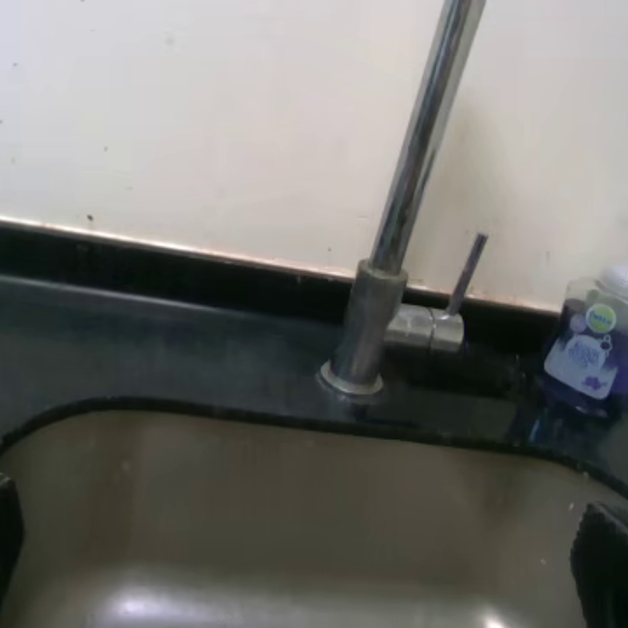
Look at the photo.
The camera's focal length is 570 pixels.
Which horizontal direction in the image must a gripper holding the faucet @ column 414, row 192 go to deliver it to the soap bottle @ column 602, row 341, left or right?
[A] right
[B] left
A
If this photo were printed on thin paper and held up to a light, would the faucet @ column 414, row 192 look to the right or left of the soap bottle @ column 602, row 341 when seen from the back?
[A] right
[B] left
A
